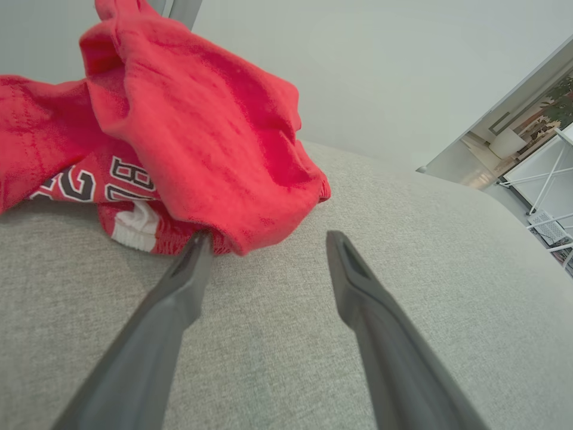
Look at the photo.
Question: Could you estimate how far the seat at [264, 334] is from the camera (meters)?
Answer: 0.157 m.

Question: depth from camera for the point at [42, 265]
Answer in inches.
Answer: 5.0 in.

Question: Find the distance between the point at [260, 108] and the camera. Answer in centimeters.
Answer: 12.9 cm.

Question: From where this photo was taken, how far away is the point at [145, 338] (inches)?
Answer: 2.5 in.

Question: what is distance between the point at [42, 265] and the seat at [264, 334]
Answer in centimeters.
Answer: 11.6 cm.

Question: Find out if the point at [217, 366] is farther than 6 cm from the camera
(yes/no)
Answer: Yes.

